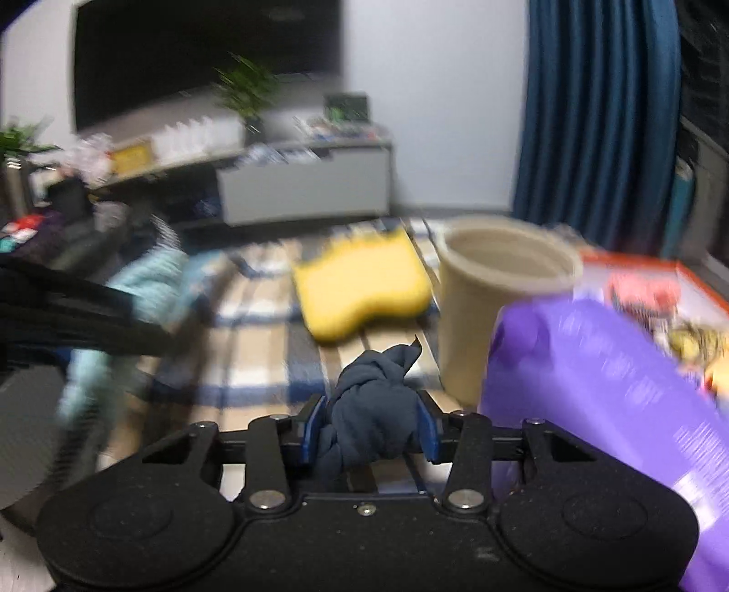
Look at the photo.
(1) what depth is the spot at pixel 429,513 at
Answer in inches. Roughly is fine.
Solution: 2 in
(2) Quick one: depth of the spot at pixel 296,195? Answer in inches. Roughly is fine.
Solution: 41 in
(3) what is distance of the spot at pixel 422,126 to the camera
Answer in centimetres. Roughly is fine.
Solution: 135 cm
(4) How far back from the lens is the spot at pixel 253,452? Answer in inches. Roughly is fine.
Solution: 3 in
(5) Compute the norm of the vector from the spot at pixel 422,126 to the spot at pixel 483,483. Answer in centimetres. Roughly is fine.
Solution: 159 cm
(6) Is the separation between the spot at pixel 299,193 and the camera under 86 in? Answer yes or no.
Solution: yes
